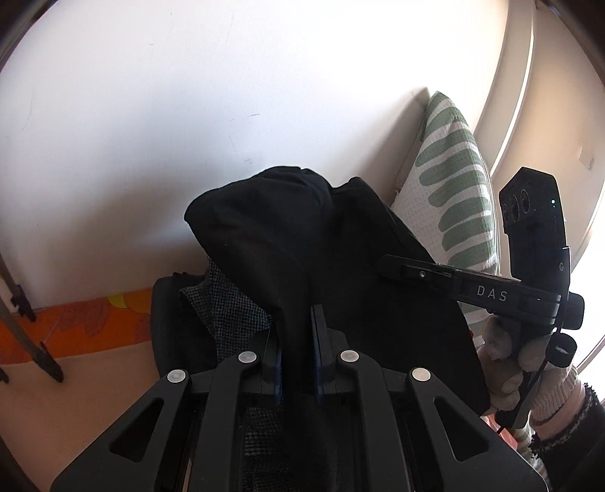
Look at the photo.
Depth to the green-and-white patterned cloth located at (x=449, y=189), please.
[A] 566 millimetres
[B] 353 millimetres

[B]

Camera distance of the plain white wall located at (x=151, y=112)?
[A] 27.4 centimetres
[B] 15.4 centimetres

[B]

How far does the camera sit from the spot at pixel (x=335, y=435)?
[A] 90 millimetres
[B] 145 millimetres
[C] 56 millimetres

[A]

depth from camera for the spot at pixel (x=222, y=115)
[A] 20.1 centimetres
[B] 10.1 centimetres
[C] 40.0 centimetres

[A]

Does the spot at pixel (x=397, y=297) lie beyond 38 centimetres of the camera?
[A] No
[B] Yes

[A]

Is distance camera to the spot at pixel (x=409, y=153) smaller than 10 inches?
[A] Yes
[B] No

[B]

